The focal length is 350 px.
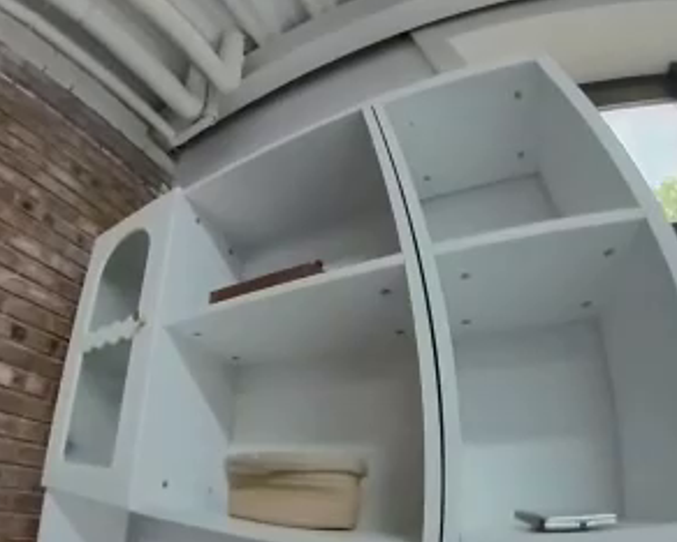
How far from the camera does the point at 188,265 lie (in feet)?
2.186

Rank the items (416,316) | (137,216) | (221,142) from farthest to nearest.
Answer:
(221,142)
(137,216)
(416,316)

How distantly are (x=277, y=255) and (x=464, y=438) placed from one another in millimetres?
549

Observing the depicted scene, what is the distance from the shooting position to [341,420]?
24.05 inches

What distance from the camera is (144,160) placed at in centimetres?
126.0

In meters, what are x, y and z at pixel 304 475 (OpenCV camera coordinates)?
(-0.025, 0.249, 0.396)

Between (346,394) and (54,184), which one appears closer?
(346,394)

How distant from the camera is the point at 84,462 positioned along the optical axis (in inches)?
17.13

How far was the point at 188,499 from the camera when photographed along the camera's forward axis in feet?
1.553

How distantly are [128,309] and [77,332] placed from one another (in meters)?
0.134

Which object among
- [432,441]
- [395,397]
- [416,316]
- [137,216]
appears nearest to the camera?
[432,441]

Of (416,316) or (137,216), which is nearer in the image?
(416,316)

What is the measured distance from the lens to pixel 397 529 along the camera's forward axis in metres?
0.489

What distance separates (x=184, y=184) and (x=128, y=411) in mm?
1111

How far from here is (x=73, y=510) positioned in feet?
1.490

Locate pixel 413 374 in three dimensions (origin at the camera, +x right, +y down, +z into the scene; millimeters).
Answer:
(134, 167, 623)

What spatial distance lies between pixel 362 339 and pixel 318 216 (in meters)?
0.316

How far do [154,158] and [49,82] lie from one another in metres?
0.498

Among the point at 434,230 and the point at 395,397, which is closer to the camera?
the point at 395,397

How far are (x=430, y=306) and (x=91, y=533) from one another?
78.6cm

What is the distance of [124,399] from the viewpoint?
1.523 feet

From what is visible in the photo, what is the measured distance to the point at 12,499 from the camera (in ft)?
1.359

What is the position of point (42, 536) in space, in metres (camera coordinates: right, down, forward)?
(-0.527, 0.499, 0.369)
